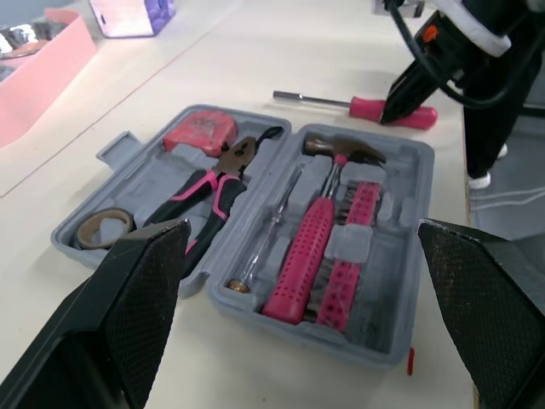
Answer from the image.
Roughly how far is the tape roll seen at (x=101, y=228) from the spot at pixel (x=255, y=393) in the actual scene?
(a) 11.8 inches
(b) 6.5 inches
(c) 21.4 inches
(b) 6.5 inches
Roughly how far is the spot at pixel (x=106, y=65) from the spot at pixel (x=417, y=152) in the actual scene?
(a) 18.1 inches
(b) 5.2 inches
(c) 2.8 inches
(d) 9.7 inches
(a) 18.1 inches
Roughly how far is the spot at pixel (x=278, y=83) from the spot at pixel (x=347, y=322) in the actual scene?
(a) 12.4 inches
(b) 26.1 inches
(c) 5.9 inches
(a) 12.4 inches
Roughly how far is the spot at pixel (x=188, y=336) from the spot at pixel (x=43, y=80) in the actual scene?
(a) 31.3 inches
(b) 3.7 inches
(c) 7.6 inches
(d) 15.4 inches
(d) 15.4 inches
